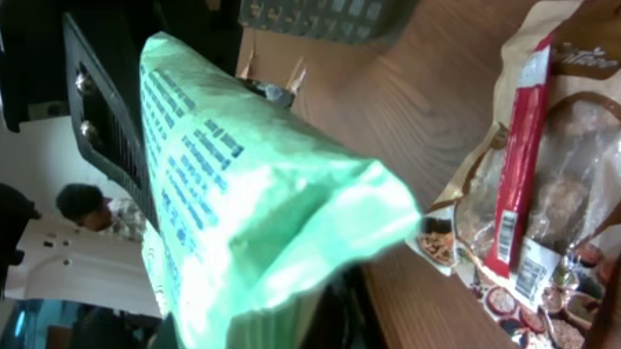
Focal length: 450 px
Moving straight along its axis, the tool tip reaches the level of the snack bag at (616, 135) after 15.9 centimetres.
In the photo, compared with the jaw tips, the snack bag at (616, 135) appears higher.
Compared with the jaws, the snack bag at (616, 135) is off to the right.
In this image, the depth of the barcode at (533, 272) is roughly 26.8 centimetres.
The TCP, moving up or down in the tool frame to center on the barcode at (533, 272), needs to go 10.9 centimetres down.
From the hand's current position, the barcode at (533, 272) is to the right.
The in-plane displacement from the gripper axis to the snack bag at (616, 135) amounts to 20.7 centimetres right and 2.7 centimetres down.
